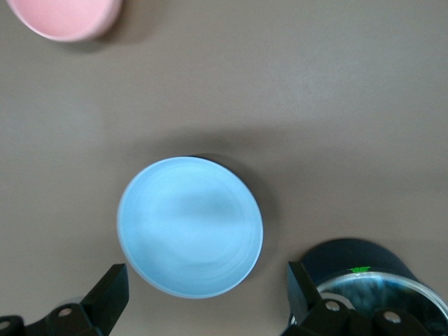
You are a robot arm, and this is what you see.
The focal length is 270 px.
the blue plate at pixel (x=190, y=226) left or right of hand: left
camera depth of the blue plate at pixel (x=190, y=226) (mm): 388
